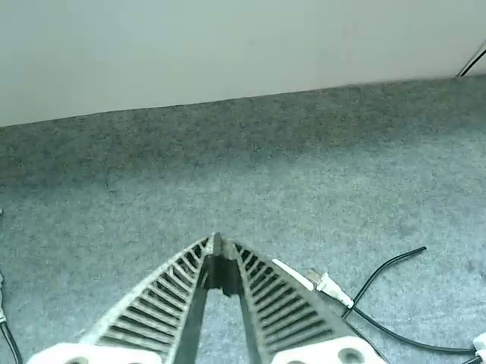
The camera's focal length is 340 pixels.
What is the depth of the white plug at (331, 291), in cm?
32.6
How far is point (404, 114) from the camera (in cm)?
46.1
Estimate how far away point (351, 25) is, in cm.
39.9
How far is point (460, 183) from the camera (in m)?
0.419
